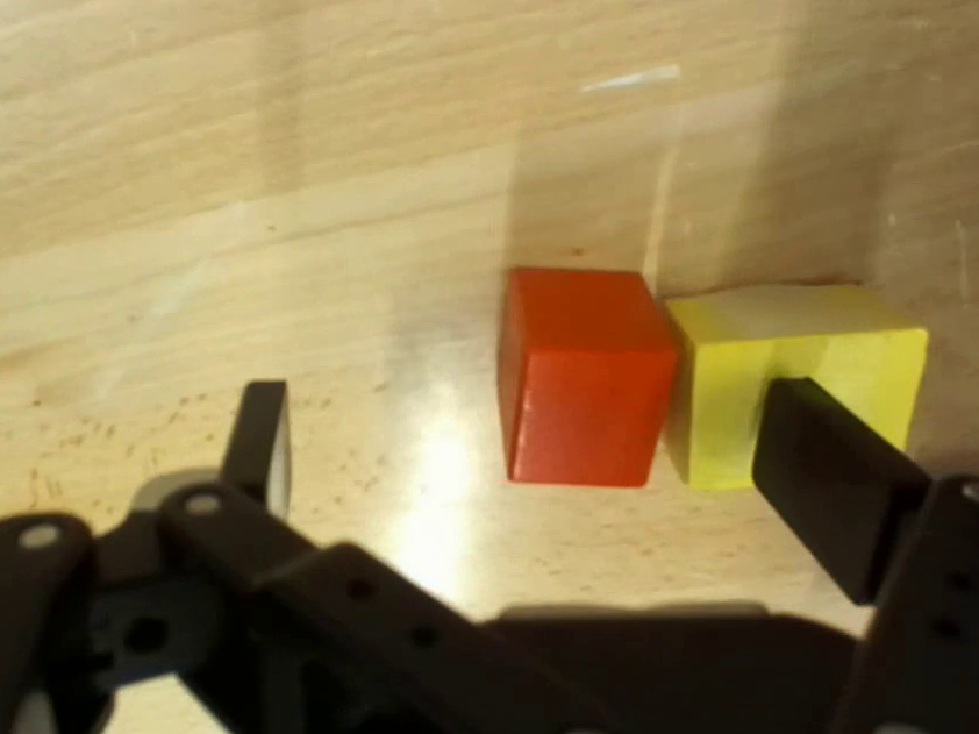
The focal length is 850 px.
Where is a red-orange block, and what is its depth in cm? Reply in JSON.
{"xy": [587, 350], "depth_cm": 15.0}
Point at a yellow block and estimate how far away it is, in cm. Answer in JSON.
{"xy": [820, 333], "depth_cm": 14.8}
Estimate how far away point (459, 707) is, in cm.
7.2
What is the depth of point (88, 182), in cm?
17.3
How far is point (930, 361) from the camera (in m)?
0.186
